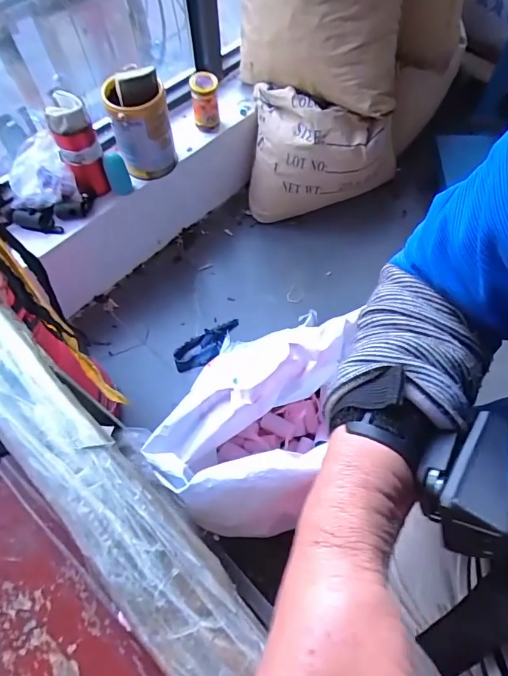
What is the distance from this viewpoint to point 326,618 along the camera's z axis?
147mm

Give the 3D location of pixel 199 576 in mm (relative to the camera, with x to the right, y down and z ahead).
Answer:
(-27, 118, 213)

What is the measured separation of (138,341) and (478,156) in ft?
3.563

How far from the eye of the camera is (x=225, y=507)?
1.940 ft

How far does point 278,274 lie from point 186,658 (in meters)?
0.993

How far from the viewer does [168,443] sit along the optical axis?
0.616 meters

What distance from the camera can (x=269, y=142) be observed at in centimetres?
105.8

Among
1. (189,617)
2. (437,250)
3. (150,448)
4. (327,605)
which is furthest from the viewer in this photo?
(150,448)

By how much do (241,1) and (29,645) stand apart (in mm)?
1192

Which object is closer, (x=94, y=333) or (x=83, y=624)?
(x=83, y=624)

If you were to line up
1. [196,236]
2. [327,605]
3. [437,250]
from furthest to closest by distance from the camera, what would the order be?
[196,236] → [437,250] → [327,605]

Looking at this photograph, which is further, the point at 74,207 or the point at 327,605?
the point at 74,207

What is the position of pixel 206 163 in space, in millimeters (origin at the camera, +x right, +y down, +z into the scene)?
(-118, -435, 1069)

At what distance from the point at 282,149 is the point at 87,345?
66.5 cm

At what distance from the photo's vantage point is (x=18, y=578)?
0.754 ft

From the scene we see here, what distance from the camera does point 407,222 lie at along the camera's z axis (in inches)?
47.57

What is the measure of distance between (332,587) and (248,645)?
0.257 ft

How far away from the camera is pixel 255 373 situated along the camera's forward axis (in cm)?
74.8

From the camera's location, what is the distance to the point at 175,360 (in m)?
1.011

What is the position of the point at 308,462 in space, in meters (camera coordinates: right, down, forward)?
(0.081, 0.185, 0.640)

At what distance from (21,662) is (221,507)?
0.388 metres

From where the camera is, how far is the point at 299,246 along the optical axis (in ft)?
3.837

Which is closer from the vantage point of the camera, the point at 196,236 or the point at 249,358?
the point at 249,358
